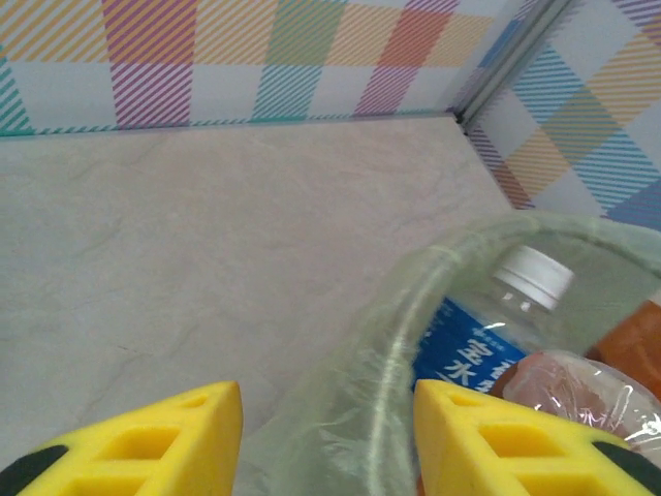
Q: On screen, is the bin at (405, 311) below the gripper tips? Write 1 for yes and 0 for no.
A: 0
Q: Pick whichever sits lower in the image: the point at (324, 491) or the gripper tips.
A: The point at (324, 491)
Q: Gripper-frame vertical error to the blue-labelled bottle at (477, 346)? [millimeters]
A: Down: 45 mm
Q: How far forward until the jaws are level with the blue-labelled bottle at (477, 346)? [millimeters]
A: 74 mm
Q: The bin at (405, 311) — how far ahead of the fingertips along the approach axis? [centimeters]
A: 5.8 cm
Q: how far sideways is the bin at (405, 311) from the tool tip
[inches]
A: Right: 1.2 in
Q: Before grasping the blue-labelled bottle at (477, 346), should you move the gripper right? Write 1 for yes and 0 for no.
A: 1
